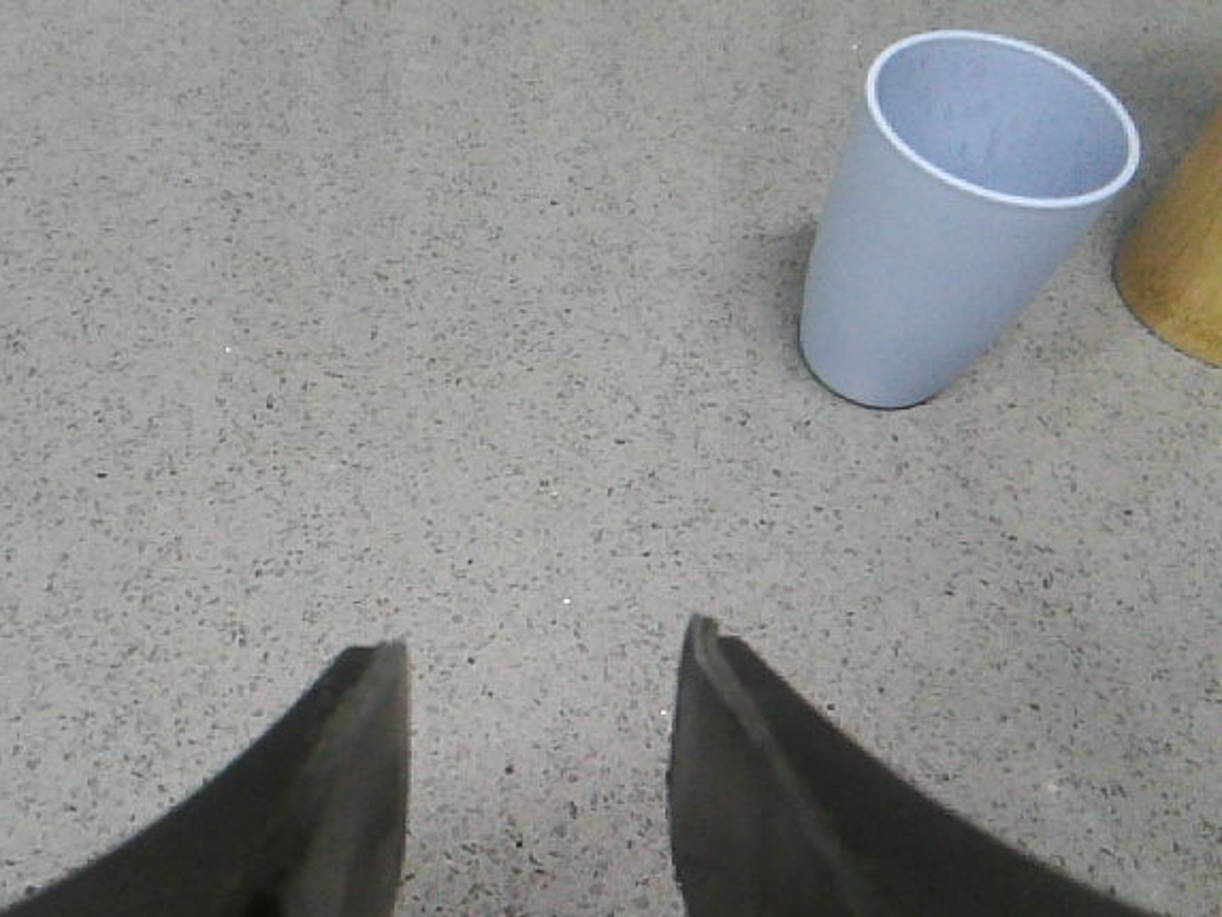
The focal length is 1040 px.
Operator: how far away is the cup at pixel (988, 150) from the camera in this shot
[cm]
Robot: roughly 33.9 centimetres
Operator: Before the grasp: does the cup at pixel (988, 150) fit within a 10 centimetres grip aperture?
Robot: yes
